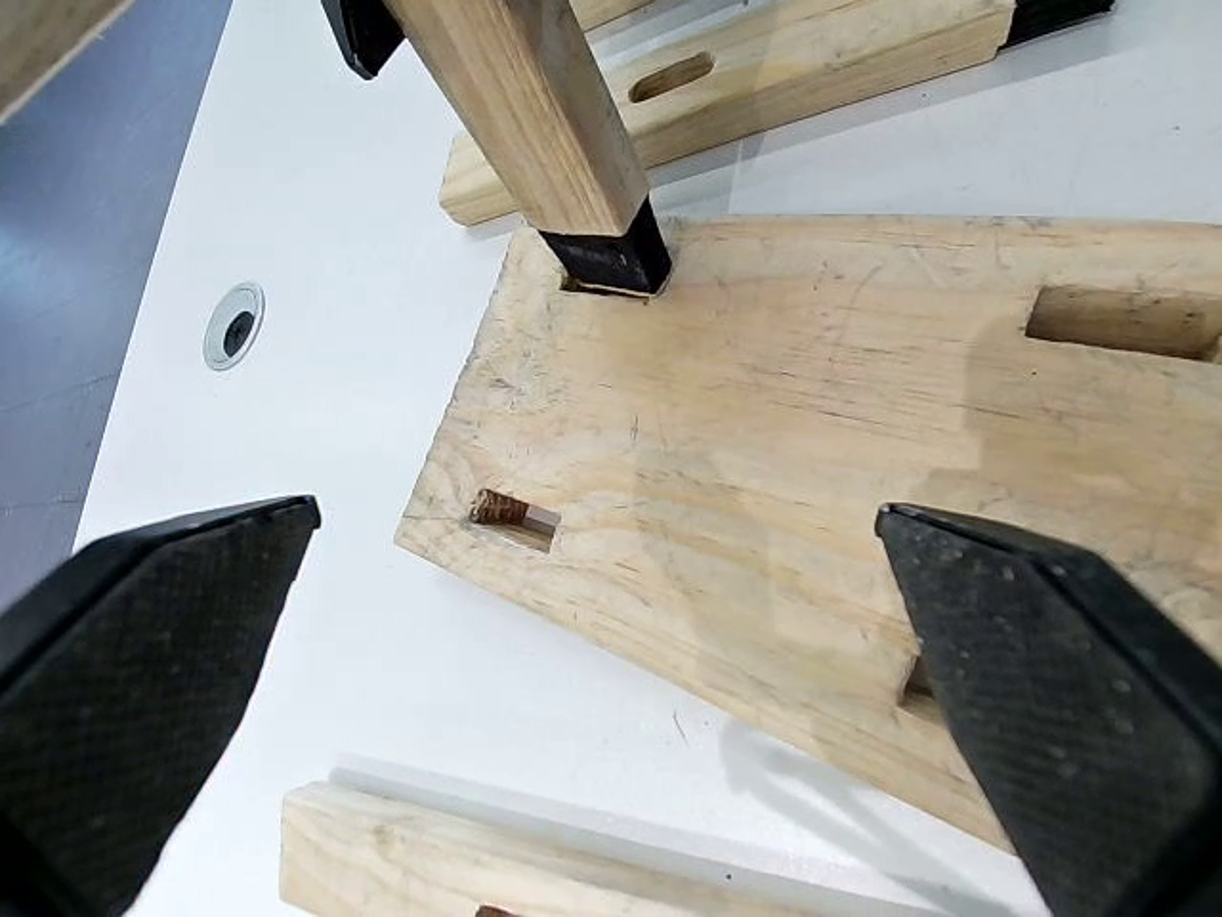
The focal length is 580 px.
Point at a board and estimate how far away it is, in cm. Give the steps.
Location: (690, 453)
Opposite edges: (809, 218), (809, 751)
Size in the image = 751 - 218 = 533 px
Actual size: about 14.7 cm
Depth = focal length * actual size / size in the image = 580 * 14.7 / 533 = 16.0 cm
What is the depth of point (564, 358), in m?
0.201
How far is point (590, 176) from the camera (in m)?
0.158
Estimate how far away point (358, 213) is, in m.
0.328
